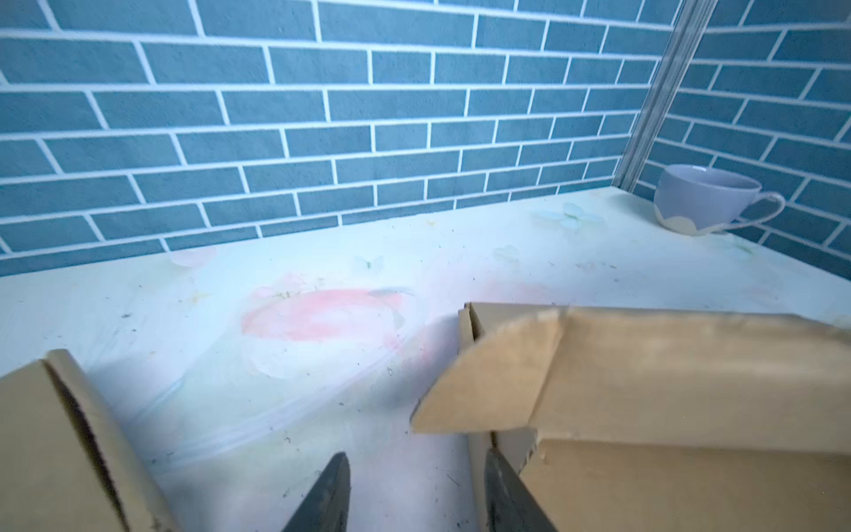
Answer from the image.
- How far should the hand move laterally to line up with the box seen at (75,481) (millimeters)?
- Left: 160 millimeters
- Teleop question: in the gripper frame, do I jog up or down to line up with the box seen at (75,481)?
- Down
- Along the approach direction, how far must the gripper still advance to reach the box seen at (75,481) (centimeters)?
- About 2.9 centimeters
